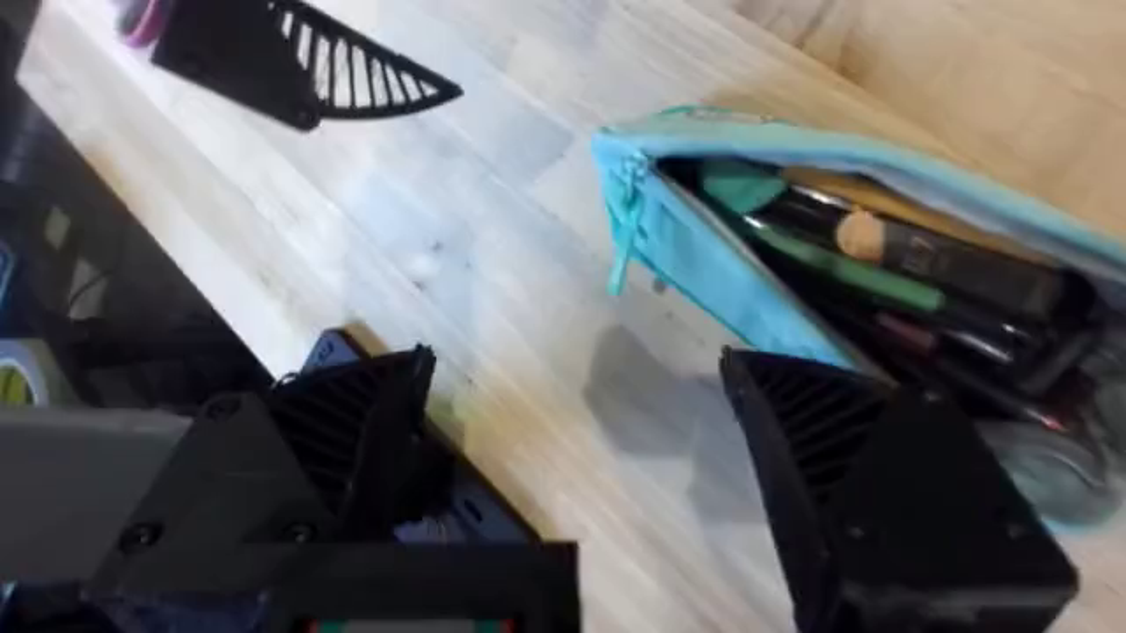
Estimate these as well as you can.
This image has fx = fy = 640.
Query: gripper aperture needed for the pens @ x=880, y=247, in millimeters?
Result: ~20 millimeters
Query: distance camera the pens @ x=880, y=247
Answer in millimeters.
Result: ~270 millimeters
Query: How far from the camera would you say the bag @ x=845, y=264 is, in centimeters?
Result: ~27.4 centimeters
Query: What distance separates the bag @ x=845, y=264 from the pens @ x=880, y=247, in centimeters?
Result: ~1.5 centimeters
